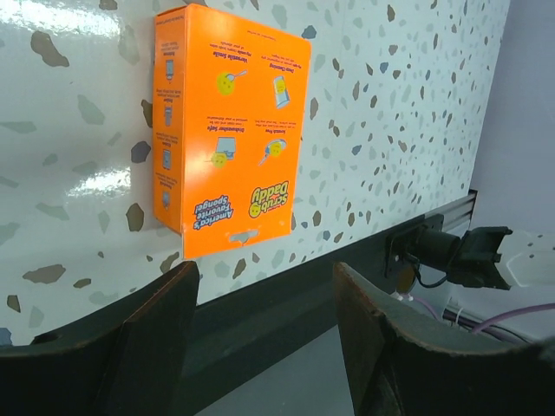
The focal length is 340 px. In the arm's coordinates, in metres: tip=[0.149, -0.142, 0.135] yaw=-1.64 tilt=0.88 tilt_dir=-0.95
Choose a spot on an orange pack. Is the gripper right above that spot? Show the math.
Orange pack: pixel (231, 74)
Going straight down, the gripper lands at: (148, 203)
Gap right in the image ≈ 0.045 m
Gap up in the image ≈ 0.083 m
Image right, in the arm's axes = (cos(yaw), sin(yaw)) = (cos(-1.64), sin(-1.64)) = (-0.069, -0.998)
Image up, in the arm's axes = (-sin(yaw), cos(yaw)) = (0.998, -0.069)
Move = gap right × image right + gap up × image up = 0.045 × (-0.069, -0.998) + 0.083 × (0.998, -0.069) = (0.080, -0.051) m
New position = tip + move = (0.149, -0.142) + (0.080, -0.051) = (0.229, -0.193) m
Distance to move = √(0.080² + (-0.051)²) = 0.095 m
Lined up (within 0.02 m)? 0.095 ≥ 0.02, so no
